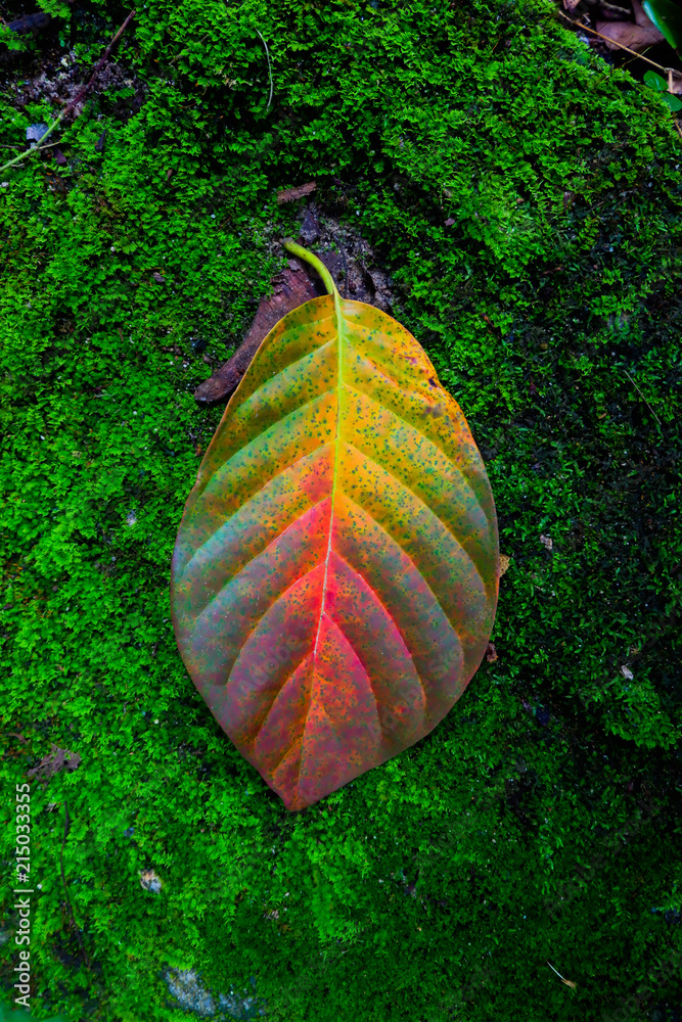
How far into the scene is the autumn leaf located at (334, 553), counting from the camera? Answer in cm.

I'd say 17.7 centimetres.

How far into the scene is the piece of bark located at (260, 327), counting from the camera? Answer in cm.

I'd say 20.3 centimetres.

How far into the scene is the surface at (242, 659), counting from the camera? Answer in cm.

I'd say 17.8 centimetres.

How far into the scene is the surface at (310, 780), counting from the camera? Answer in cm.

I'd say 17.7 centimetres.

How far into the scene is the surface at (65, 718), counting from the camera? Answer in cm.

I'd say 20.3 centimetres.

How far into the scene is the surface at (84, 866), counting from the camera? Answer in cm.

I'd say 19.9 centimetres.

